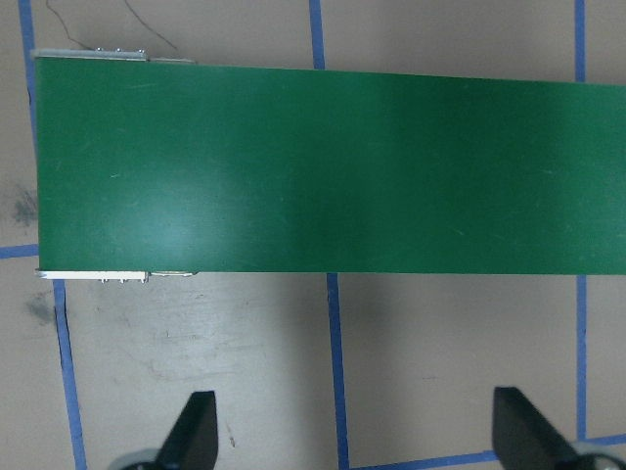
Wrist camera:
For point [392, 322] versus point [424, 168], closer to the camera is point [424, 168].
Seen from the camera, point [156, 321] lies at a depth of 40 centimeters.
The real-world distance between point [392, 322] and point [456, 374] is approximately 8 centimeters.
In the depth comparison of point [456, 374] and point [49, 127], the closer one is point [49, 127].
